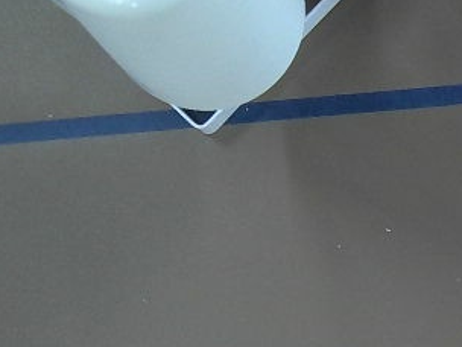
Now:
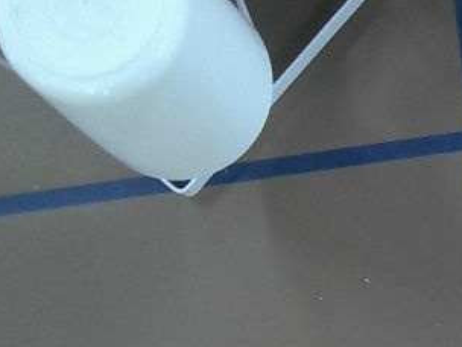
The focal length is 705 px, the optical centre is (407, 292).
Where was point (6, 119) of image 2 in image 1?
[21, 43]
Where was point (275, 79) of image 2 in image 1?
[308, 11]
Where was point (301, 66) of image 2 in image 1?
[333, 0]
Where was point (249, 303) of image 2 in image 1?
[266, 247]
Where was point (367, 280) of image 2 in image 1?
[387, 230]
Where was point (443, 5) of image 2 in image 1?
out of view
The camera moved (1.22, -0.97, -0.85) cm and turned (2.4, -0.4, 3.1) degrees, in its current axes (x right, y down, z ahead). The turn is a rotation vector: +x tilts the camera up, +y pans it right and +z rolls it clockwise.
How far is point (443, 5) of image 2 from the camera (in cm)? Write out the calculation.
Match in image 1: out of view, so can't triangulate
Depth by eye ≈ 36.9 cm
